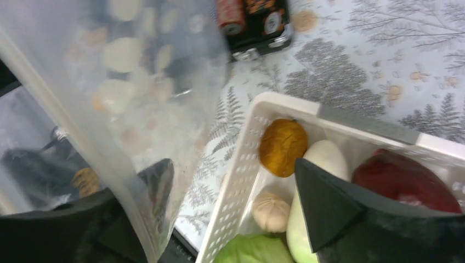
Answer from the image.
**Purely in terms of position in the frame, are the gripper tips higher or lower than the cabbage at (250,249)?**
higher

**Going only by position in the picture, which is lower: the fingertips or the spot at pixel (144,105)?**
the fingertips

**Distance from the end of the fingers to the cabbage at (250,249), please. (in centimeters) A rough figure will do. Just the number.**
14

